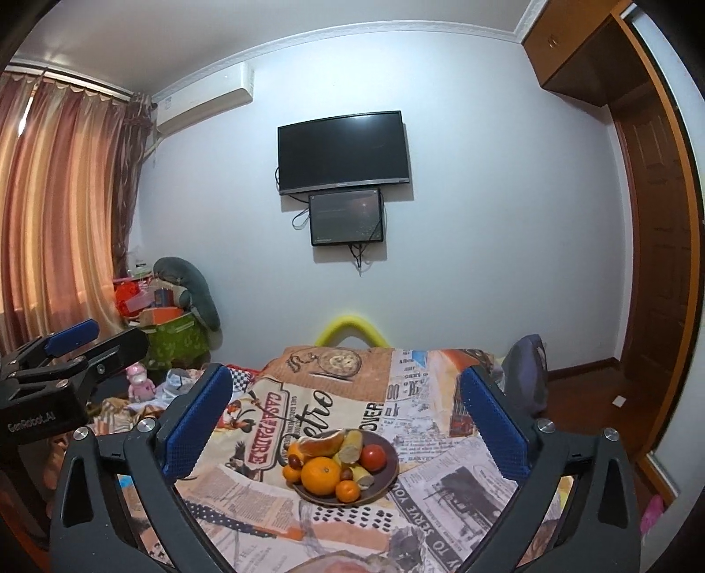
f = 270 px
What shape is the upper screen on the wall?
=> Rectangular
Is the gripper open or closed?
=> Open
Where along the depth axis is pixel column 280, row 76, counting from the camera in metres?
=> approx. 1.37 m
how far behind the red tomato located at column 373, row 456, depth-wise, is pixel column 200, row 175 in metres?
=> approx. 1.19 m
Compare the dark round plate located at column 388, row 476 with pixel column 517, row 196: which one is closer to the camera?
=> the dark round plate located at column 388, row 476
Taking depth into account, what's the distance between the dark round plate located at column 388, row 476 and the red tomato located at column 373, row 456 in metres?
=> approx. 0.04 m
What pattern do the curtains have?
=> The curtains have vertical stripes.
